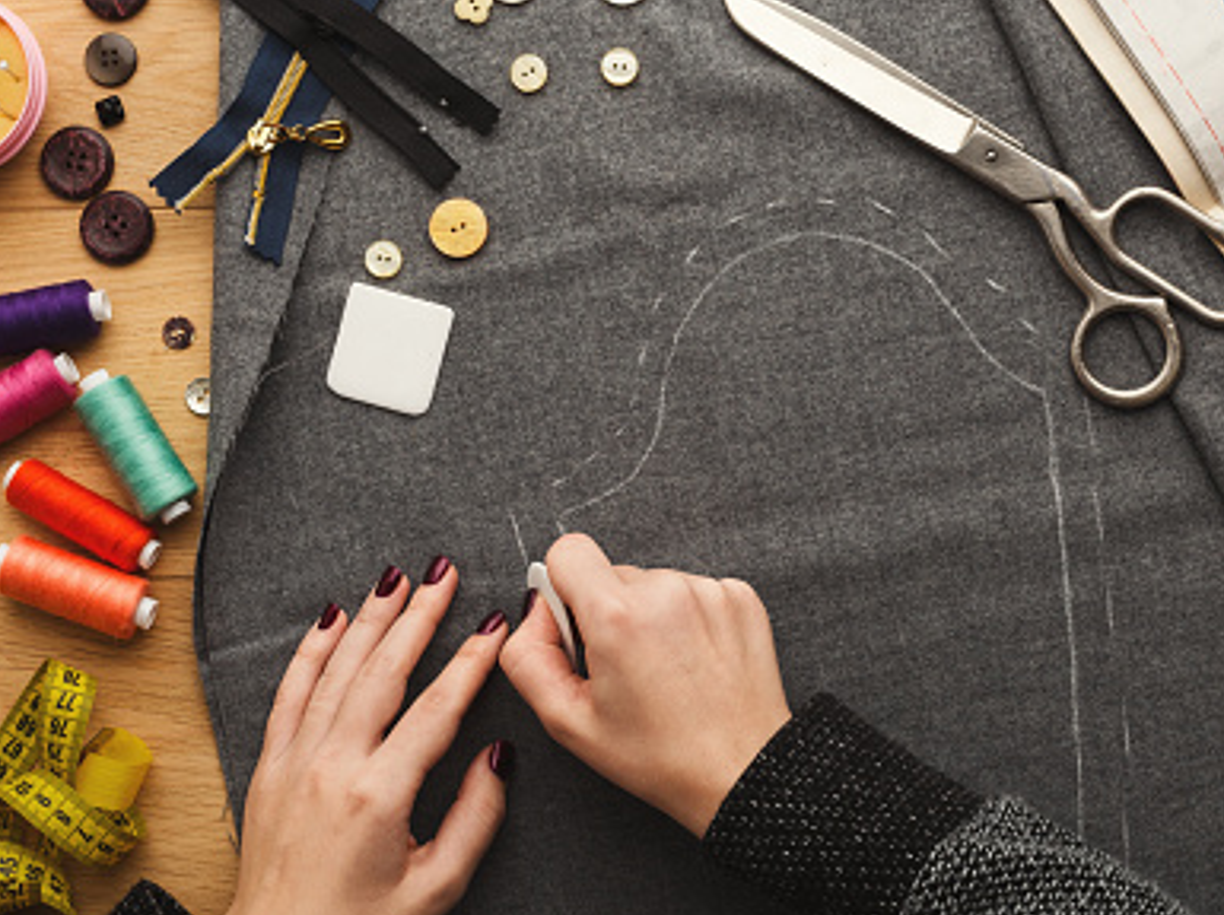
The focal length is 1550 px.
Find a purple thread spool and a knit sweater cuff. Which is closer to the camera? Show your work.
Purple thread spool: pixel (27, 322), depth ~ 59.7 cm
Knit sweater cuff: pixel (837, 821), depth ~ 50.5 cm
Comparison: 50.5 < 59.7
Closer: knit sweater cuff
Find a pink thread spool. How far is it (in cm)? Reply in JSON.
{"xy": [1, 408], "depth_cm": 59.4}
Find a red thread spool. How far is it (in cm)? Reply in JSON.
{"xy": [74, 589], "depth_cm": 58.6}
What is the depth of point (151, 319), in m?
0.611
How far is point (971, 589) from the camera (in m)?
0.587
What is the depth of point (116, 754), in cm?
59.0
